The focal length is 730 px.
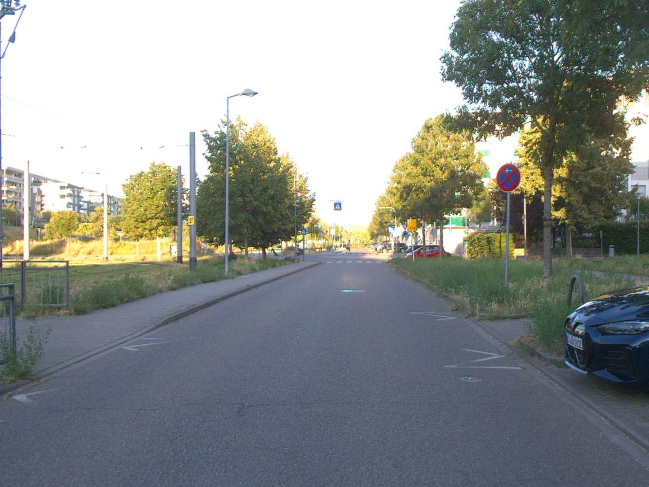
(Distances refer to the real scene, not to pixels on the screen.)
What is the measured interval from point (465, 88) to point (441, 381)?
38.7 ft

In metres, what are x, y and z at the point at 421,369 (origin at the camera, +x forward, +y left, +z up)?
(8.67, -1.17, -1.45)

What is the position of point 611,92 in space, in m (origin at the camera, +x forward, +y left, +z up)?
(16.67, -6.75, 3.39)

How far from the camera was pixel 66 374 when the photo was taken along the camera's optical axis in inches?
357

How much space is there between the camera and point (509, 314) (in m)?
13.9

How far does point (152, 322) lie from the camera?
13.9 metres

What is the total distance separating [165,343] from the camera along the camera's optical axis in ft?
37.6

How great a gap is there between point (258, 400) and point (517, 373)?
11.0ft

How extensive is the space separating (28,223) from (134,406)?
41.8 metres

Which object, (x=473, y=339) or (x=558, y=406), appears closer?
(x=558, y=406)

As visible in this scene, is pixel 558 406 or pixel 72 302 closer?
pixel 558 406

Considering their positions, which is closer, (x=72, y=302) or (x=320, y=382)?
(x=320, y=382)

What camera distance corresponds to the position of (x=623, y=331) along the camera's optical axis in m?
6.87

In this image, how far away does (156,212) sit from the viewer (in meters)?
63.4

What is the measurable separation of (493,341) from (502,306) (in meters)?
3.39

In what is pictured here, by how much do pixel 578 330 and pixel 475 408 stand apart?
1.52 metres

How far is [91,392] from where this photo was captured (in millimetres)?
7790

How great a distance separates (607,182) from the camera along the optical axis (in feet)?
137

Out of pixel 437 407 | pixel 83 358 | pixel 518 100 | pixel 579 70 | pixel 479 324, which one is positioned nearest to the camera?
pixel 437 407

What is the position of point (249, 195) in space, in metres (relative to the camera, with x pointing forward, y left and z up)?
(42.75, 4.39, 2.70)

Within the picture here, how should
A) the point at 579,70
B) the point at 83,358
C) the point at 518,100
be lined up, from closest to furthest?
the point at 83,358 → the point at 579,70 → the point at 518,100

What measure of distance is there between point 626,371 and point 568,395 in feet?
2.33

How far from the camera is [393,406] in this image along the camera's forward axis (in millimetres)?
6657
